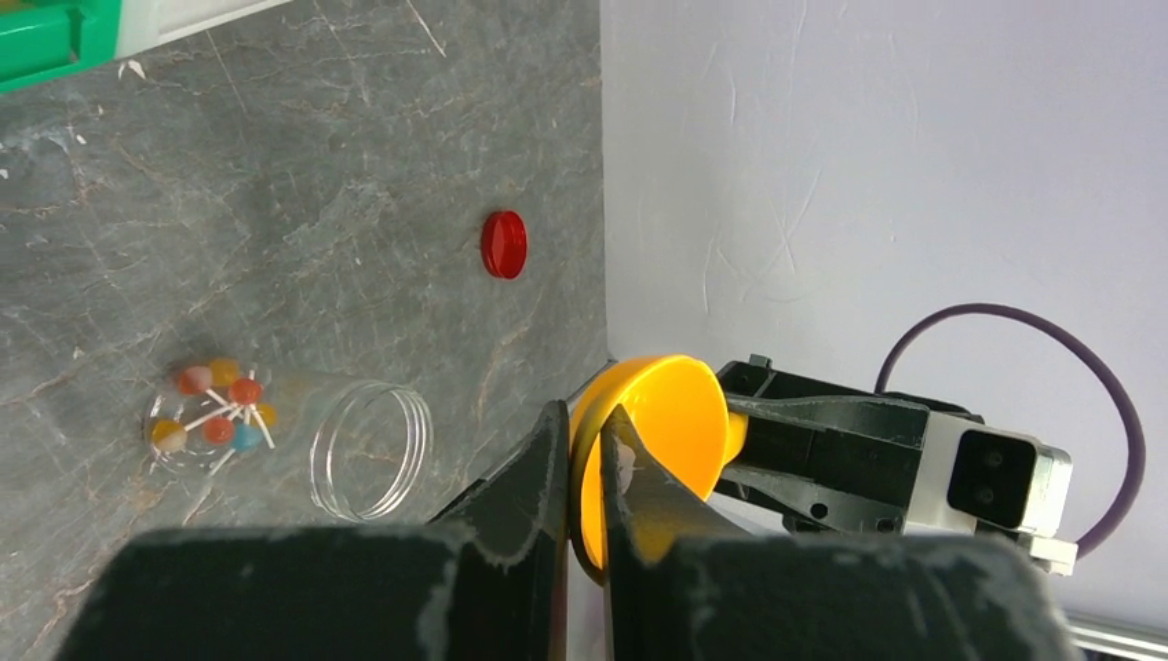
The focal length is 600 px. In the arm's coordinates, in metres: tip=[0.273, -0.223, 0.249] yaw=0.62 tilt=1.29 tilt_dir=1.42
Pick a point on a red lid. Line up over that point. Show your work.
Red lid: at (503, 244)
Where the gripper would land: (41, 355)
Gap right in the image ≈ 0.350 m
Gap up in the image ≈ 0.051 m
Image right, in the arm's axes = (cos(yaw), sin(yaw)) = (cos(0.62), sin(0.62)) = (0.814, 0.581)
Image up, in the arm's axes = (-sin(yaw), cos(yaw)) = (-0.581, 0.814)
Move = gap right · image right + gap up · image up = 0.350 · (0.814, 0.581) + 0.051 · (-0.581, 0.814) = (0.255, 0.245) m
Goal = tip + move = (0.273, -0.223) + (0.255, 0.245) = (0.528, 0.022) m
Distance to move = √(0.255² + 0.245²) = 0.354 m
Lined up before moving (within 0.02 m)? 0.354 ≥ 0.02, so no
